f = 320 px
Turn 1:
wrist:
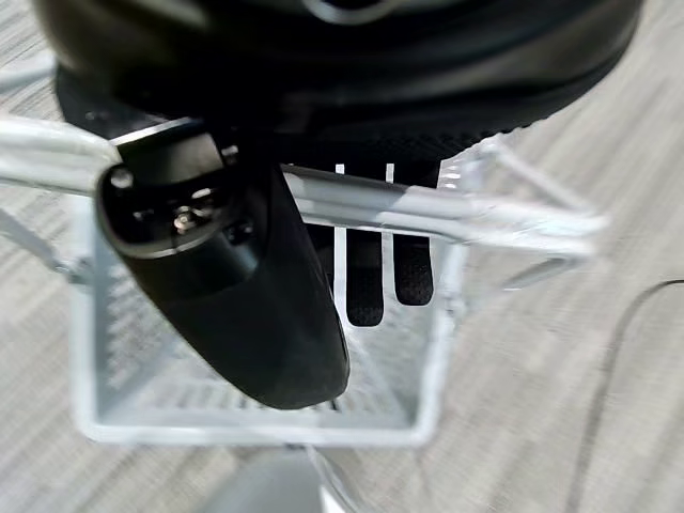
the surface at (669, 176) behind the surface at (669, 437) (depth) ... 16.3 cm
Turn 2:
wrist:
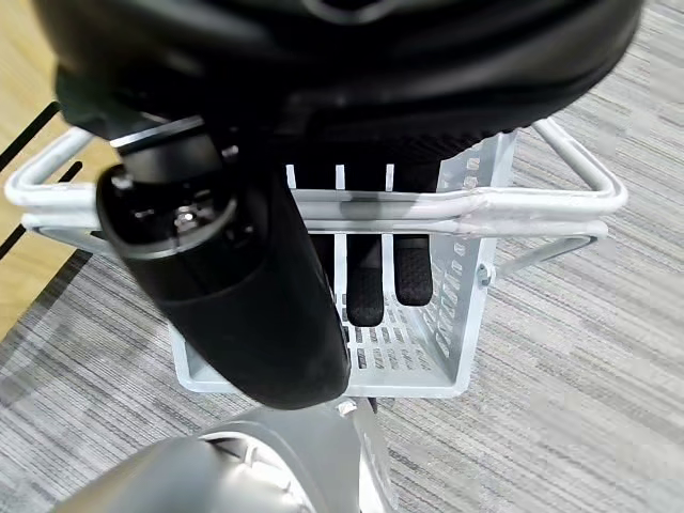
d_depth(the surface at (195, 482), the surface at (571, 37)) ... 10.8 cm
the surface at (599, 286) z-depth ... 65.8 cm
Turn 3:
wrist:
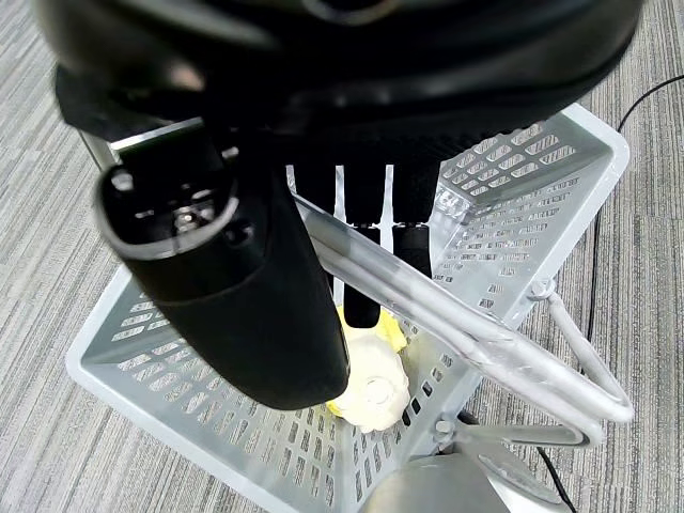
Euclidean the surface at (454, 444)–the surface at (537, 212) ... 20.2 cm
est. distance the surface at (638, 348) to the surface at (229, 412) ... 67.1 cm
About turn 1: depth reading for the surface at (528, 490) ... 55.4 cm
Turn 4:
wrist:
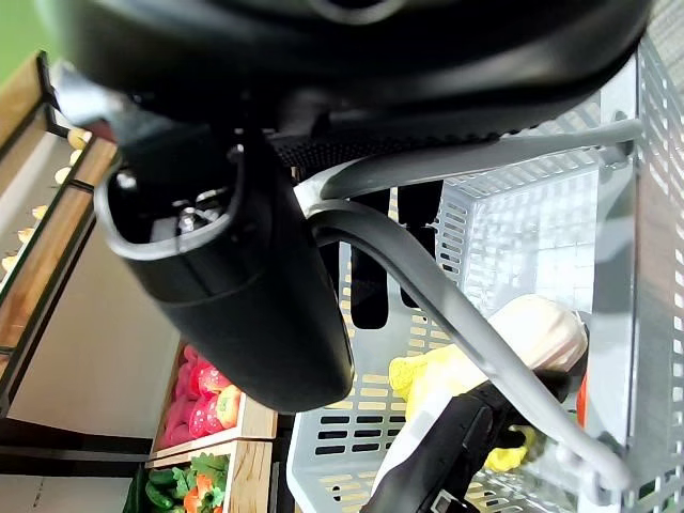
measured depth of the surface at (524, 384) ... 10.7 cm
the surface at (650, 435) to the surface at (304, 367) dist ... 19.4 cm
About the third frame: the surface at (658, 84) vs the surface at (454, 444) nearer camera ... the surface at (454, 444)
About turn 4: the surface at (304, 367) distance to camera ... 7.5 cm
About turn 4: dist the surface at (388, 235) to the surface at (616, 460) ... 15.2 cm
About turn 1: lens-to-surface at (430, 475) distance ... 55.4 cm
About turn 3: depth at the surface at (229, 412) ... 27.0 cm
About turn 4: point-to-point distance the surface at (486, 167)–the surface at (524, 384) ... 7.2 cm
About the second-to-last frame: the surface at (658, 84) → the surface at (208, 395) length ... 110.3 cm
